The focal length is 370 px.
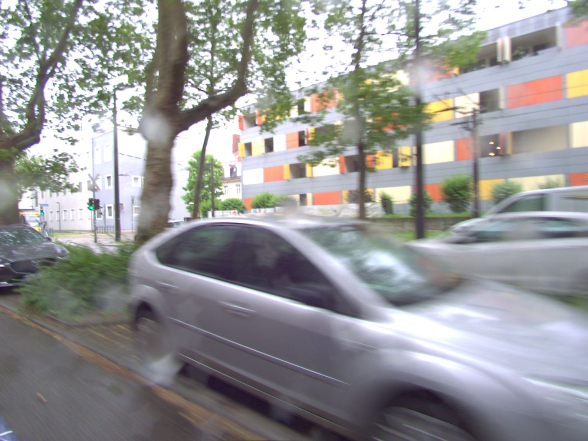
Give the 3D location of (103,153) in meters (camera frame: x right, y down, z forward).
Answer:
(-25.52, -8.77, 47.15)

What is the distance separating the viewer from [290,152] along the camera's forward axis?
33677 mm

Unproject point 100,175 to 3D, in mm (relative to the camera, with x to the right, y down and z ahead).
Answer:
(-26163, -5980, 47718)

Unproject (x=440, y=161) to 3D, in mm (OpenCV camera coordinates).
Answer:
(9950, -3956, 25982)

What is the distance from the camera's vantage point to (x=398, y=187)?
91.0 feet

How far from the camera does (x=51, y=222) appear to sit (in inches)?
2326

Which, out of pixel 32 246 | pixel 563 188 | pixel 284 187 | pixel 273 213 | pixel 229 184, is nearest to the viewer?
pixel 32 246

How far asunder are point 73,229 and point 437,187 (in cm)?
5101

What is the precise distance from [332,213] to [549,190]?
14409 millimetres

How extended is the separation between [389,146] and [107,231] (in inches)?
1741

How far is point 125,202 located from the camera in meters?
45.0

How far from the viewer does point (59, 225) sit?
184 feet

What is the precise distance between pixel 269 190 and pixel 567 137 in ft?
73.1

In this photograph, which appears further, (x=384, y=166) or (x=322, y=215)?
(x=322, y=215)

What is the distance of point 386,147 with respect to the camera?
1177cm

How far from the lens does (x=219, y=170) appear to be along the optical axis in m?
39.1

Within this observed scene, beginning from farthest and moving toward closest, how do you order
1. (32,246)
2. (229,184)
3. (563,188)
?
(229,184) > (563,188) > (32,246)

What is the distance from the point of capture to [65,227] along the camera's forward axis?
55.1 meters

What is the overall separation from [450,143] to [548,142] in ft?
17.2

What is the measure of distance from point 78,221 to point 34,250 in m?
50.0

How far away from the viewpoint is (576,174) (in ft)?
71.2

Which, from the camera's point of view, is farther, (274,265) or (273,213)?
(273,213)

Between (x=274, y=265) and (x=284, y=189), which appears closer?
(x=274, y=265)
